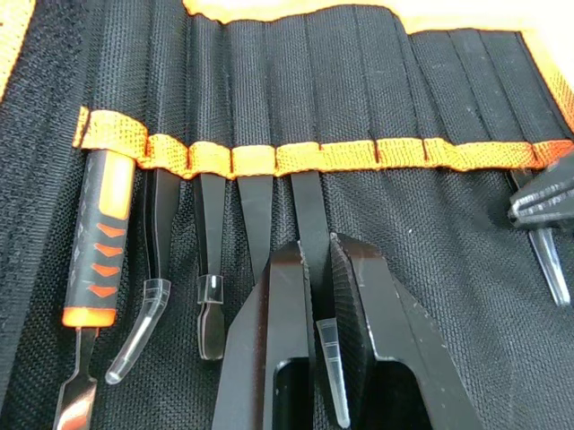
As the crow flies, the surface at <407, 254> to the surface at <75, 43> is 4.4 inches.
The depth of the surface at <347, 112> is 4.7 inches.
From the lens, the surface at <407, 254> is about 4.2 inches away.
Of the surface at <43, 345> and the surface at <482, 312>, nearest the camera position is the surface at <43, 345>.
The vector from the surface at <195, 89> to the surface at <347, 112> has a length of 2.0 inches.
